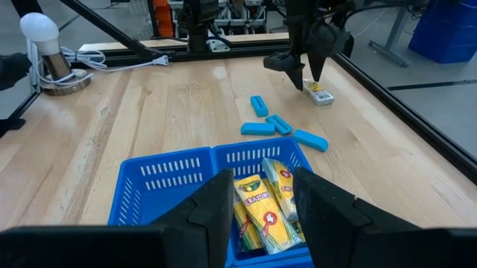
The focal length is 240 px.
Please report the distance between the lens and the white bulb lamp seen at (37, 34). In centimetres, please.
47.2 cm.
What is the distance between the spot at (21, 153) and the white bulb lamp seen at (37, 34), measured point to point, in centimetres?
24.9 cm.
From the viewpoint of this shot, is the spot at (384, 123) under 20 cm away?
No.
